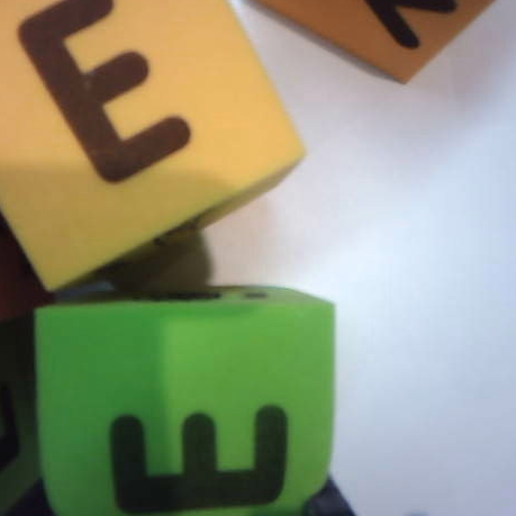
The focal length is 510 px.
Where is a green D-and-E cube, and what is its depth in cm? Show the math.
Location: (188, 404)
Endpoints: (39, 410), (332, 410)
Size in the image = 332 − 39 = 293 px
Actual size ≈ 4.9 cm
Distance = focal length × actual size ÷ size in the image = 510 × 4.9 ÷ 293 = 8.5 cm
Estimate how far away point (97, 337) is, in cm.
8.4
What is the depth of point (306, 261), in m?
0.136
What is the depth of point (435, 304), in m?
0.138
